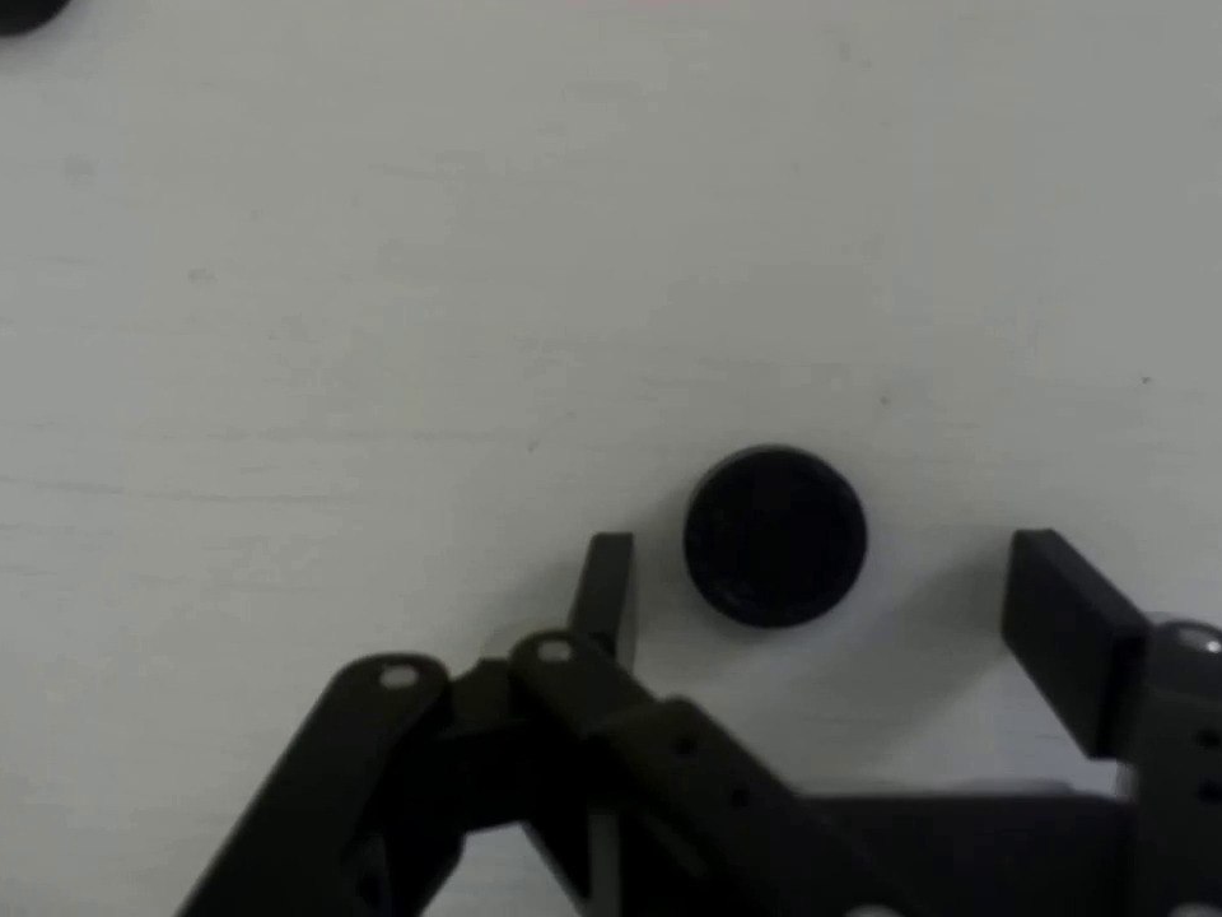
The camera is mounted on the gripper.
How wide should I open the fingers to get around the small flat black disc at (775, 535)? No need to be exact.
I'd say 3 cm.
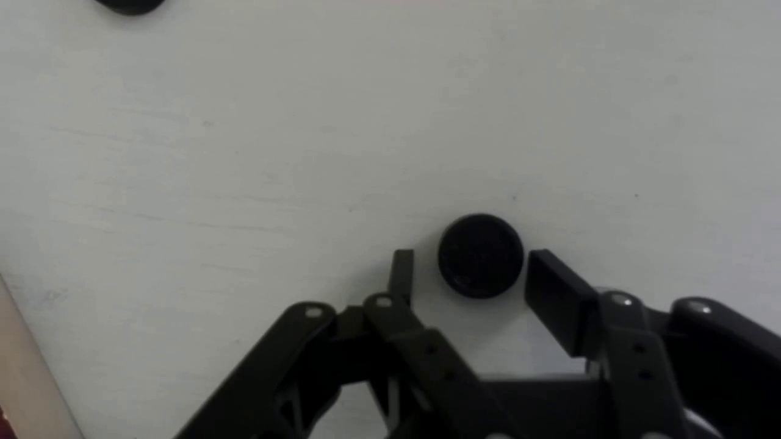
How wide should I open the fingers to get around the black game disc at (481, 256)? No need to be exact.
I'd say 3 cm.
